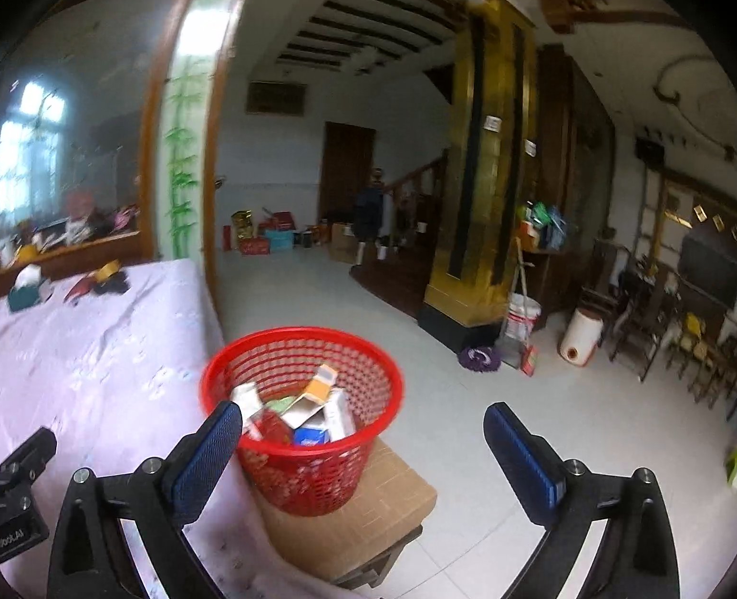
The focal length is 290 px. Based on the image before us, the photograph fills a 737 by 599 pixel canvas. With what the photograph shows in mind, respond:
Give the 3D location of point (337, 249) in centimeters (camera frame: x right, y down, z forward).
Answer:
(-41.0, -65.8, 379.5)

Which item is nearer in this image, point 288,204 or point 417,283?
point 417,283

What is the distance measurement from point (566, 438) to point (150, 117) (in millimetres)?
2369

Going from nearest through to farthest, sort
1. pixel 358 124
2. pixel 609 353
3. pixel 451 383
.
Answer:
pixel 451 383
pixel 609 353
pixel 358 124

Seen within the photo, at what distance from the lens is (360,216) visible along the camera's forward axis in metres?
3.035

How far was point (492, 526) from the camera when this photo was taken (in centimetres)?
77.1

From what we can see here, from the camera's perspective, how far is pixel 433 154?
16.708 feet

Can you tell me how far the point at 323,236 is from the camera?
4597mm

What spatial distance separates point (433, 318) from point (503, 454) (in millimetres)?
2073

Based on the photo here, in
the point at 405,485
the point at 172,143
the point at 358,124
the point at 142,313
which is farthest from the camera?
the point at 358,124

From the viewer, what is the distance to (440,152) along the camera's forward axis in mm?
5098

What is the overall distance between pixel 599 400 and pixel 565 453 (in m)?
0.734

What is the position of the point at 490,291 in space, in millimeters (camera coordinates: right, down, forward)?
(827, -60, 1868)

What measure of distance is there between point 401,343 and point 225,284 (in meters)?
1.898

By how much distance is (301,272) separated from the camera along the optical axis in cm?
324.0

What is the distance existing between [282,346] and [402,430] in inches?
41.99

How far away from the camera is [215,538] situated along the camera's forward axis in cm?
12.5

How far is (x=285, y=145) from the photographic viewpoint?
400.9 cm

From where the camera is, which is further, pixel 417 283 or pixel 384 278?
pixel 384 278

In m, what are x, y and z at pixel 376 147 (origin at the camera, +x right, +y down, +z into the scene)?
(0.145, -2.704, 4.721)

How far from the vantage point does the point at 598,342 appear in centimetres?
219.2

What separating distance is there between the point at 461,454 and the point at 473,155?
1685 millimetres
